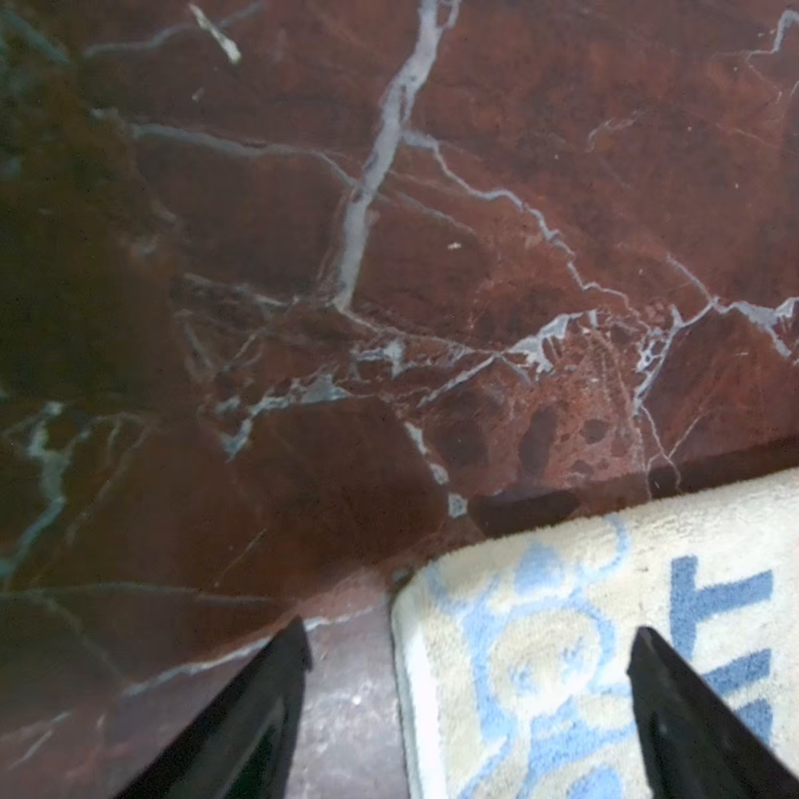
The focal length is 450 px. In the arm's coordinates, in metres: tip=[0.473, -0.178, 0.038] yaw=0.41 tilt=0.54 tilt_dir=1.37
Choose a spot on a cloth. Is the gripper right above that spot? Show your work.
Cloth: pixel (729, 623)
Where the gripper would land: (439, 617)
Offset right in the image ~ 0.095 m
Offset up in the image ~ -0.019 m
Image right, in the arm's axes = (cos(yaw), sin(yaw)) = (cos(0.41), sin(0.41)) = (0.917, 0.399)
Image up, in the arm's axes = (-sin(yaw), cos(yaw)) = (-0.399, 0.917)
Move = offset right * image right + offset up * image up = 0.095 * (0.917, 0.399) + (-0.019) * (-0.399, 0.917) = (0.095, 0.020) m
New position = tip + move = (0.473, -0.178) + (0.095, 0.020) = (0.568, -0.158) m
Length of the move = sqrt(0.095**2 + 0.020**2) = 0.097 m
Lined up (within 0.02 m)? 0.097 >= 0.02, so no
